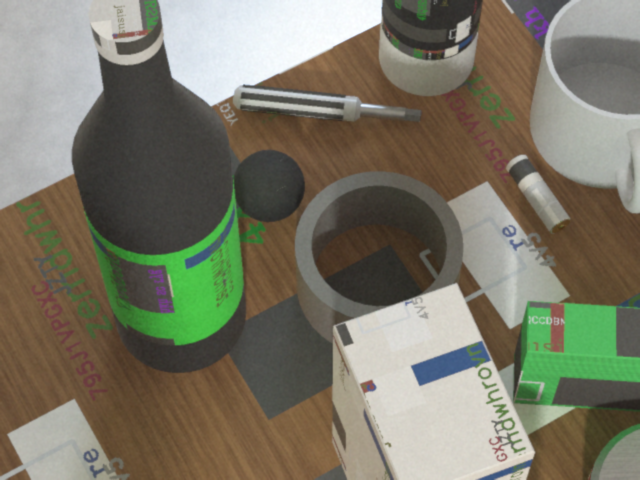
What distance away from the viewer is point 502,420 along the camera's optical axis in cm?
75.8

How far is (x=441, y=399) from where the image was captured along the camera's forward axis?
0.763 metres

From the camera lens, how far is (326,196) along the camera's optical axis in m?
0.938

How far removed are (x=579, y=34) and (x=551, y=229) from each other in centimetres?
12.2

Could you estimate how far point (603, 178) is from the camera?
985 mm

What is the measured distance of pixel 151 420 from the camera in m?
0.928

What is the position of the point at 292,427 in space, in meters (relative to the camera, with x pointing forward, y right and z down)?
(0.926, -0.015, 0.105)

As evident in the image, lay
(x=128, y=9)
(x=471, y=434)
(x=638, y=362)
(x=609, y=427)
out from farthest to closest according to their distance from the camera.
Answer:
(x=609, y=427) > (x=638, y=362) > (x=471, y=434) > (x=128, y=9)

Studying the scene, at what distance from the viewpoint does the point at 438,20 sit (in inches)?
37.50

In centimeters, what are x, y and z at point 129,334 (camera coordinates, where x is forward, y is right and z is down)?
(91.5, -10.6, 5.2)

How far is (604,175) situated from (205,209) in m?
0.296

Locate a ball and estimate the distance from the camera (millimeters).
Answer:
[269, 185], 950 millimeters

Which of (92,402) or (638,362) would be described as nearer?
(638,362)

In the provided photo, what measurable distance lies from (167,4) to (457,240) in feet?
3.829

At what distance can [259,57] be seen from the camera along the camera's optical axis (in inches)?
78.29

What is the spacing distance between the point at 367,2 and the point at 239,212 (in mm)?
1078

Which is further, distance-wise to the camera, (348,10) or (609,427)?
(348,10)

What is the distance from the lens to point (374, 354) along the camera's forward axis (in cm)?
77.3
